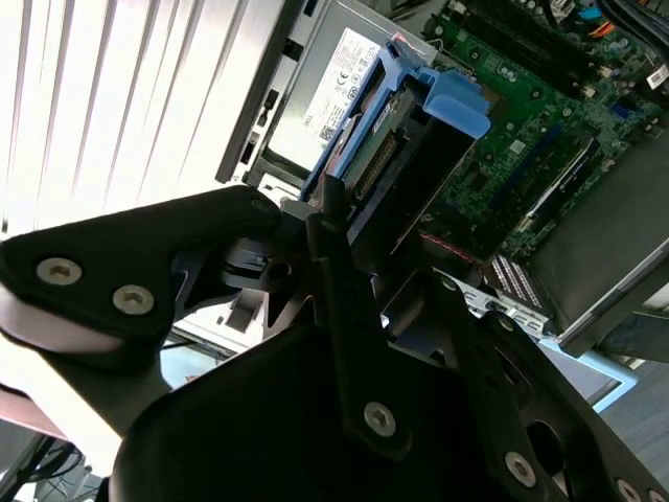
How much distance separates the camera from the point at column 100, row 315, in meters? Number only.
0.065
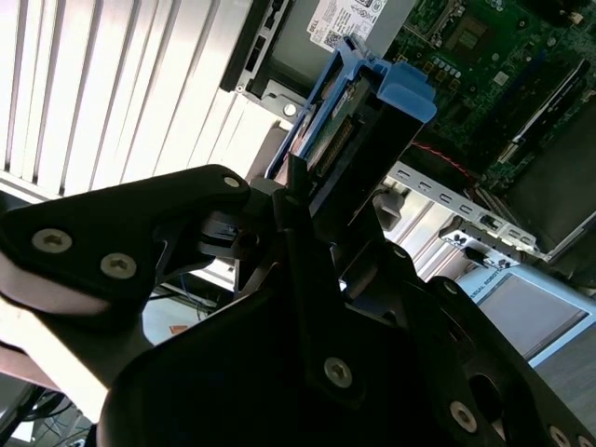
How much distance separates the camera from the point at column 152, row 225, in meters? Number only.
0.083
